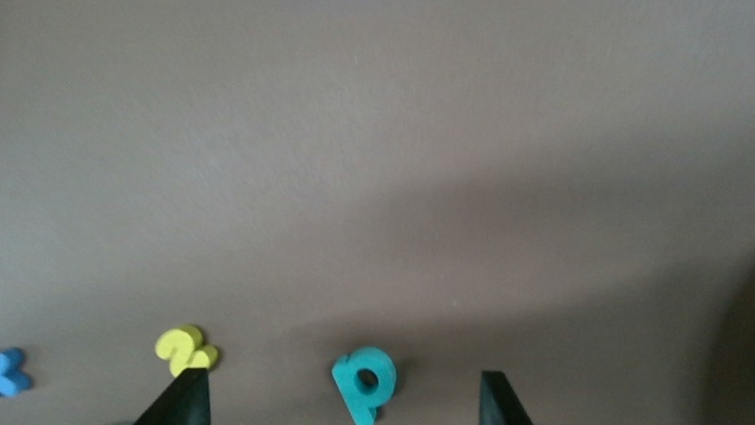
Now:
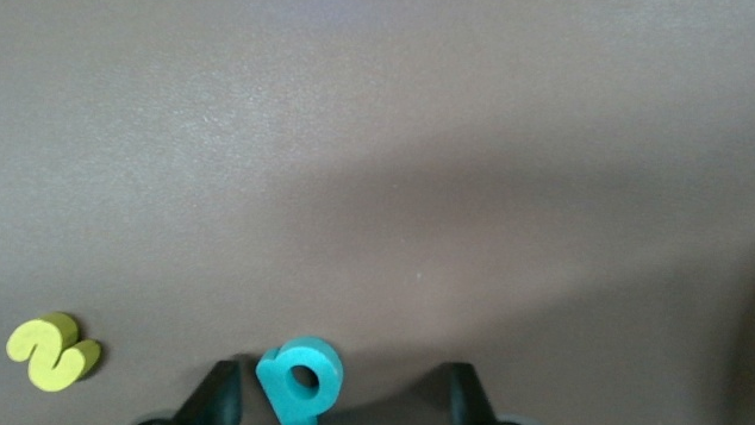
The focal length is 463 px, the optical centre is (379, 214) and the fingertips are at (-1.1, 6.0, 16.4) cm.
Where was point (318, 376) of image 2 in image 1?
[378, 377]
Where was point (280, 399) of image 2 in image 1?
[349, 394]
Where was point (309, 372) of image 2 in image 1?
[371, 374]
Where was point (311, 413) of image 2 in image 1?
[372, 406]
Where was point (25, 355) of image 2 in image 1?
[168, 354]
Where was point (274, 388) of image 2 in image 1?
[345, 386]
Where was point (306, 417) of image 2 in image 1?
[368, 408]
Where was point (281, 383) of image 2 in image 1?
[350, 382]
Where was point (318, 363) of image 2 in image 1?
[378, 367]
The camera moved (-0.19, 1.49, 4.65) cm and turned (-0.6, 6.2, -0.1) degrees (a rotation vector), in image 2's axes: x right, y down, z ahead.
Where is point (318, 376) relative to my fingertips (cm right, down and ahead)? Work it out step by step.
Same point in image 1: (378, 377)
Lens distortion: small
Corrected for the turn = (378, 377) rotated by (0.6, -6.2, 0.1) degrees = (328, 373)
Shift in x = 328 − 318 = 10 px
Pixels from centre = 328 − 379 = -51 px
Depth = (focal length × move right − pixels from centre × move ahead) ÷ shift = (463 × (-0.19) − (-51) × 4.65) ÷ 10 = (-87.97 − (-237.15)) ÷ 10 = 149.18 ÷ 10 = 14.9 cm
Right of the camera = (x − centre x) × depth ÷ focal length = (318 − 379) × 14.9 ÷ 463 = -2.0 cm
Down from the camera = (y − centre y) × depth ÷ focal length = (376 − 214) × 14.9 ÷ 463 = 5.2 cm
From the fingertips = (right, down, depth) − fingertips = (-2.0, 5.2, 14.9) − (-1.1, 6.0, 16.4) = (-0.9, -0.8, -1.5) cm
Would the fingertips close on that exact spot? yes
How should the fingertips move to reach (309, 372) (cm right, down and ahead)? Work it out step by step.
Same point in image 1: (371, 374)
Lens distortion: small, but the parallax is too slight for a reliable depth
Depth ≈ 15.2 cm
Right of the camera = (x − centre x) × depth ÷ focal length = (309 − 379) × 15.2 ÷ 463 = -2.3 cm
Down from the camera = (y − centre y) × depth ÷ focal length = (372 − 214) × 15.2 ÷ 463 = 5.2 cm
From the fingertips = (right, down, depth) − fingertips = (-2.3, 5.2, 15.2) − (-1.1, 6.0, 16.4) = (-1.2, -0.8, -1.2) cm
Would the fingertips close on that exact spot? yes
